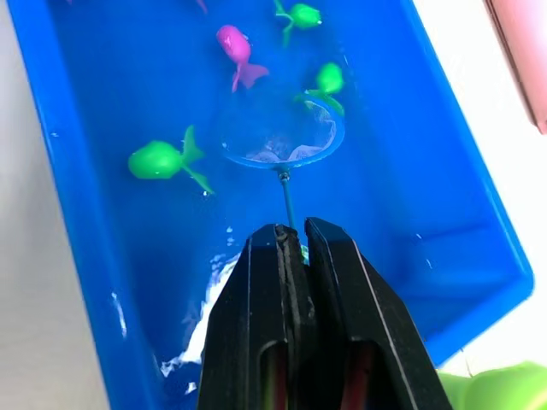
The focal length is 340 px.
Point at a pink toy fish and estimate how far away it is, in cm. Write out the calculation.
Position in the image: (232, 40)
Edges: (234, 26), (251, 85)
Apparent size = √((251 - 234)² + (85 - 26)²) = 61 px
Real size ≈ 3.4 cm
Depth = focal length × real size / apparent size = 340 × 3.4 / 61 = 19.0 cm
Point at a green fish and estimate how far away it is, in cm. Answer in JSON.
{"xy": [158, 160], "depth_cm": 14.8}
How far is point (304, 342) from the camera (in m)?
0.062
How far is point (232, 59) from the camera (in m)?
0.192
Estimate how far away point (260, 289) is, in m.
0.063
